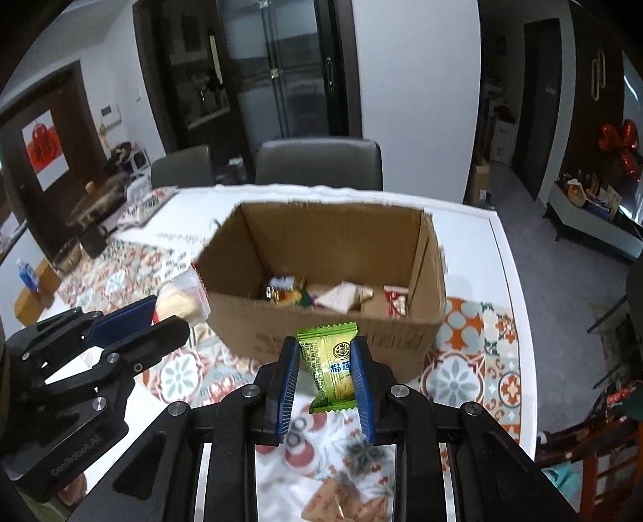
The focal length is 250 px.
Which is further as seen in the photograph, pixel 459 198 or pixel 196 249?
pixel 459 198

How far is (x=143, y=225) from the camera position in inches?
25.41

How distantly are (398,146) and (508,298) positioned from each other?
1074 mm

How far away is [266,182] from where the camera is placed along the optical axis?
70.5cm

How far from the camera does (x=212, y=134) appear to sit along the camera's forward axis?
2013 mm

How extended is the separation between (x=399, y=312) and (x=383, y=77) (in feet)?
3.768

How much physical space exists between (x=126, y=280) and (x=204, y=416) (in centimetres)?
58.6

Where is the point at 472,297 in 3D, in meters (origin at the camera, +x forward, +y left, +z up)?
(0.336, -0.236, -0.054)

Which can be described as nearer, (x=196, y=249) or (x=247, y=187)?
(x=196, y=249)

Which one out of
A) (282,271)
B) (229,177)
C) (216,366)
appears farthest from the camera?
(229,177)

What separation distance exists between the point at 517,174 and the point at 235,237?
3.381m

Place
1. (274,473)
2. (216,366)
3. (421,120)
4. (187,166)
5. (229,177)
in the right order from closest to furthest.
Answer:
1. (274,473)
2. (216,366)
3. (187,166)
4. (421,120)
5. (229,177)

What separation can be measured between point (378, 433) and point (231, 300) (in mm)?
159

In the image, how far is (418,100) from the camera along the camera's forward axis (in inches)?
37.57

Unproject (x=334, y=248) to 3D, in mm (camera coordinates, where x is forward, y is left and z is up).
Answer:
(321, -17, 16)

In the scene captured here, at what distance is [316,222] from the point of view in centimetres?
29.7

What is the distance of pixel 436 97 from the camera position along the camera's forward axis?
910mm

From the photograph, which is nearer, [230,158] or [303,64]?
[303,64]

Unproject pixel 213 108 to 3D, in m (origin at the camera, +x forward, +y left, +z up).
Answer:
(2.494, 1.353, 1.939)

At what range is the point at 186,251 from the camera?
0.503 m

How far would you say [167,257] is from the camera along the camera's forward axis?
0.500 m

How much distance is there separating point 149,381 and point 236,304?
0.262 metres

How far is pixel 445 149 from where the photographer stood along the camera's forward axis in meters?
1.081
